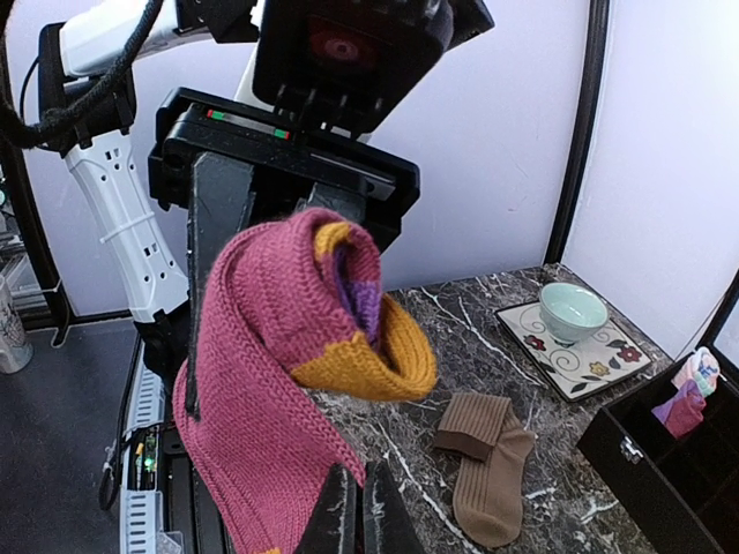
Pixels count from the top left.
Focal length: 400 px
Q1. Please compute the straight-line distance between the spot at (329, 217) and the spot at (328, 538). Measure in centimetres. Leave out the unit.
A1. 6.6

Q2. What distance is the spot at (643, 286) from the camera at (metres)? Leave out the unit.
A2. 0.612

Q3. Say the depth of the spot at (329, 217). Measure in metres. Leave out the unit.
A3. 0.088

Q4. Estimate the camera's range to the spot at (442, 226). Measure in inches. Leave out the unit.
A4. 28.3

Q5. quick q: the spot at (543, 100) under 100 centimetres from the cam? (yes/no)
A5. Yes.

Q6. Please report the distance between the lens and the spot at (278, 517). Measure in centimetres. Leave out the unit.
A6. 9.4

